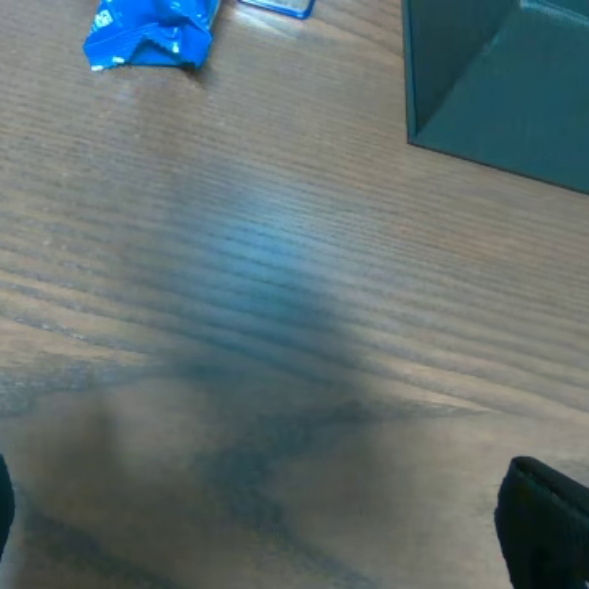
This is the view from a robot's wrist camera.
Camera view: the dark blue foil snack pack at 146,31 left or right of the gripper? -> left
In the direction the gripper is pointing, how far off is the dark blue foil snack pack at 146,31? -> 185 mm
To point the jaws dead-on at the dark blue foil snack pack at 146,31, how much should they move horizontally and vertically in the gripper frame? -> left by 45 mm, then up by 74 mm
